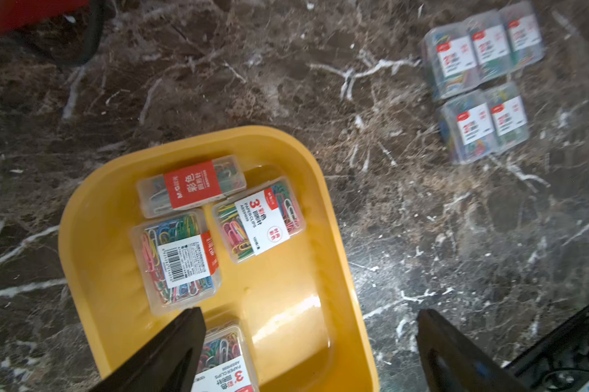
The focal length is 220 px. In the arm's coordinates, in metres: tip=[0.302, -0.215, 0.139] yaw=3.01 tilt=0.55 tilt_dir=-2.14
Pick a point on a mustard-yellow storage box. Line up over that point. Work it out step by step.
Mustard-yellow storage box: pixel (286, 279)
Where the gripper would land: (277, 252)
Offset right in the image ≈ 0.009 m
Offset up in the image ≈ -0.026 m
Image right, in the arm's axes = (cos(yaw), sin(yaw)) = (cos(3.01), sin(3.01)) = (-0.991, 0.131)
Image up, in the arm's axes = (-sin(yaw), cos(yaw)) = (-0.131, -0.991)
Move = offset right × image right + offset up × image up = 0.009 × (-0.991, 0.131) + (-0.026) × (-0.131, -0.991) = (-0.006, 0.027) m
New position = tip + move = (0.302, -0.215) + (-0.006, 0.027) = (0.296, -0.188) m
Distance to move = √((-0.006)² + 0.027²) = 0.028 m
Already lined up (within 0.02 m)? 0.028 ≥ 0.02, so no
